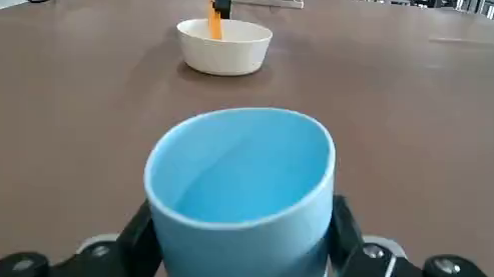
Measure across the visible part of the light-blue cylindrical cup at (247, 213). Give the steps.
Physical size ~ 5.6 cm
Opposite edges: (151, 213), (331, 213)
Apparent size = 331 - 151 = 180 px
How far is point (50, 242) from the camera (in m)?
0.199
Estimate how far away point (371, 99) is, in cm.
44.5
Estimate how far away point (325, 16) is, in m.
0.933
